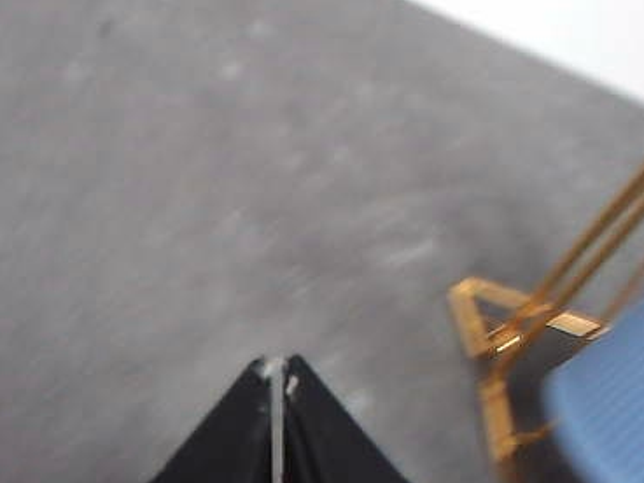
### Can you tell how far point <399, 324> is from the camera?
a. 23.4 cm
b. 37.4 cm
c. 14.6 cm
b

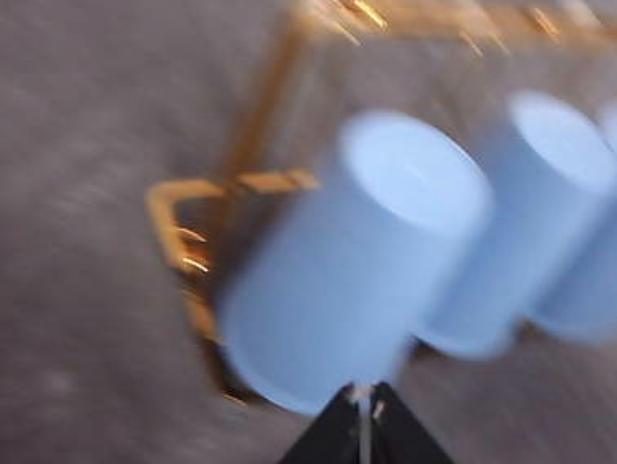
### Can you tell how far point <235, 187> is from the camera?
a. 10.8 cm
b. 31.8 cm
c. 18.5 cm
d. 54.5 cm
b

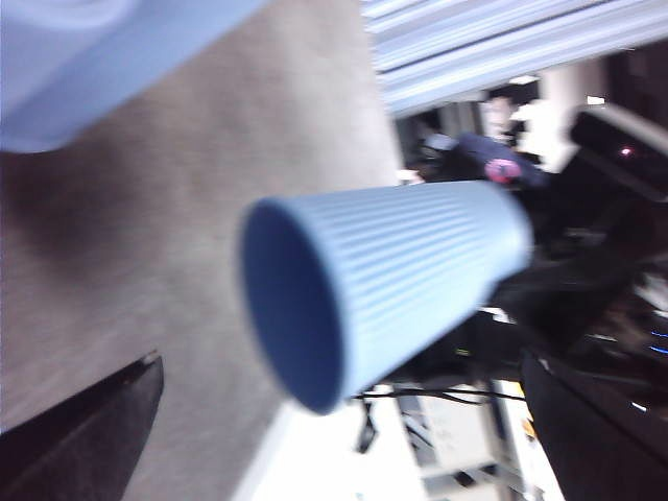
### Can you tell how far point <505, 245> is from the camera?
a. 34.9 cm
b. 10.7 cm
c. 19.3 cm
c

